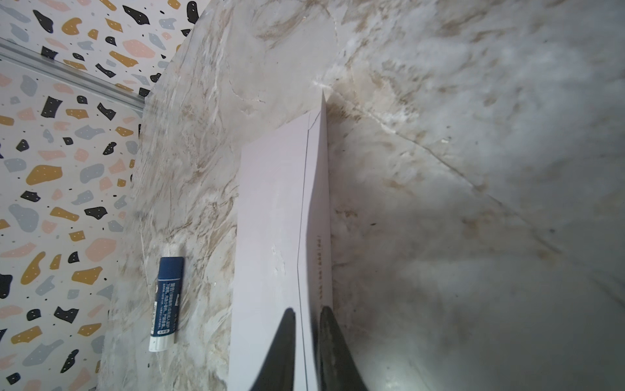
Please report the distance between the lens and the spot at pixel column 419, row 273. 10.5 cm
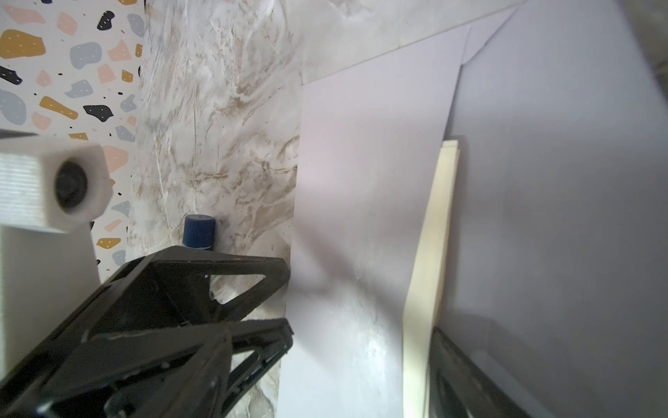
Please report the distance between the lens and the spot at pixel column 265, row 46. 18.5 cm
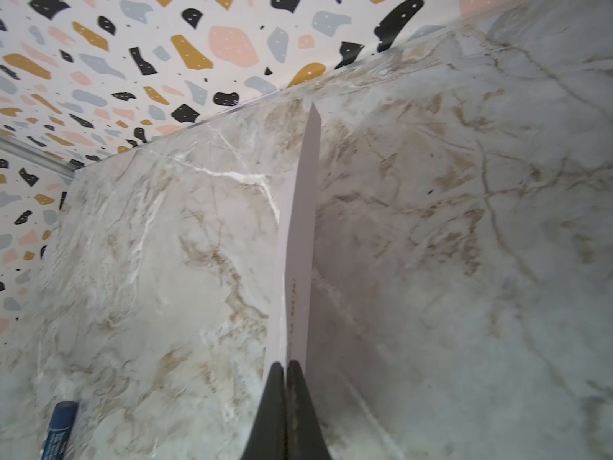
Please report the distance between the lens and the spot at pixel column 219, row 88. 37.7 cm
